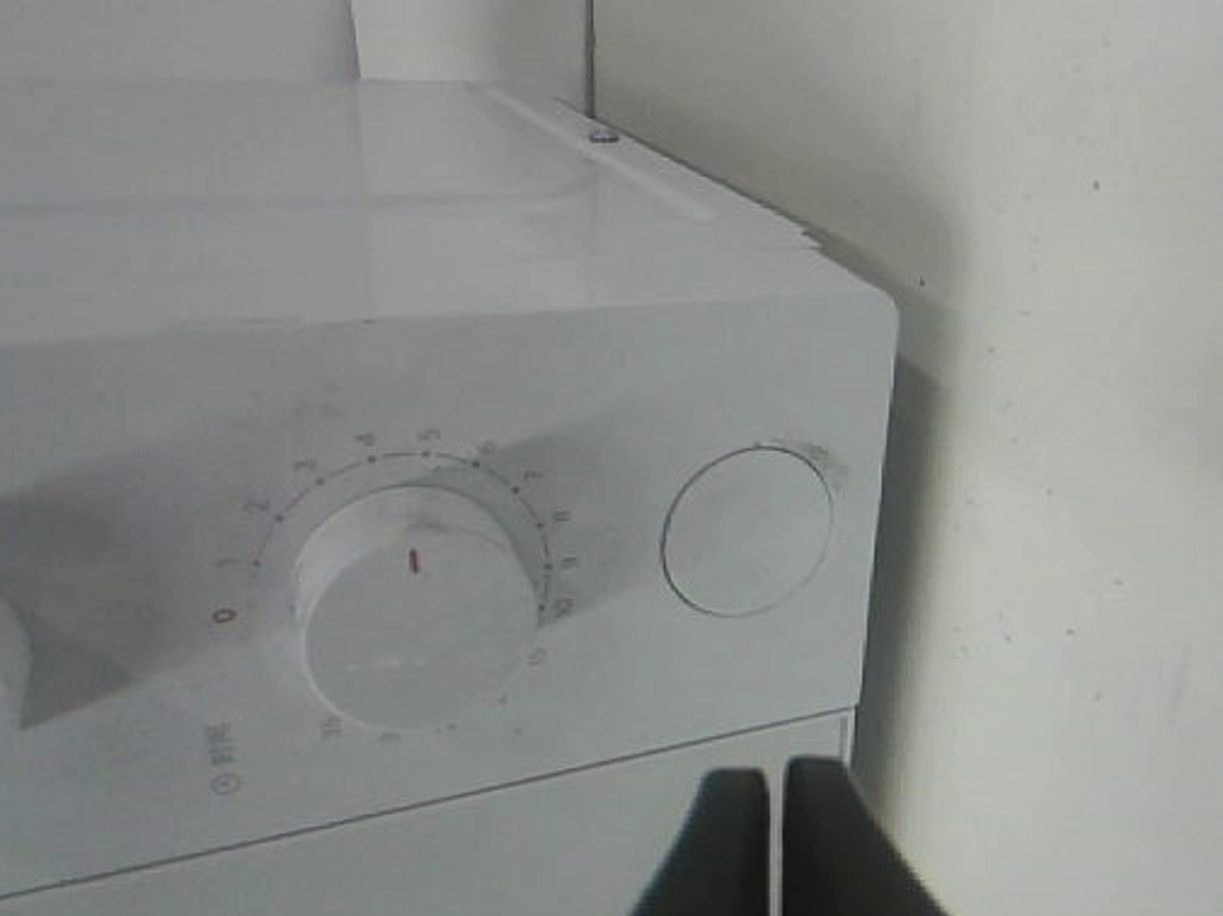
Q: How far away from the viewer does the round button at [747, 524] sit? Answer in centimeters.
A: About 22.9 cm
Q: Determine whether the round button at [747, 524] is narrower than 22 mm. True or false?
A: False
